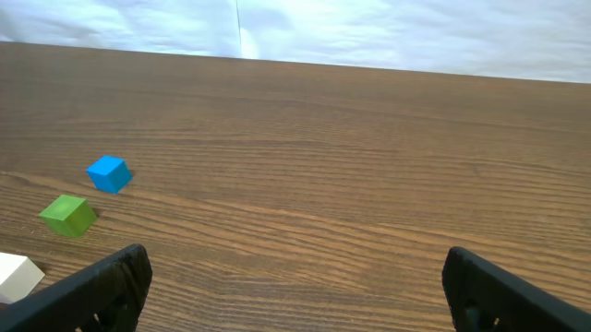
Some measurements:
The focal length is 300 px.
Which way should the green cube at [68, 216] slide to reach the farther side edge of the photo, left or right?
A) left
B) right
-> B
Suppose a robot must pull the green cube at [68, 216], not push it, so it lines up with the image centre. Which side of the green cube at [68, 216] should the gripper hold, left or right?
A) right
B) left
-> A
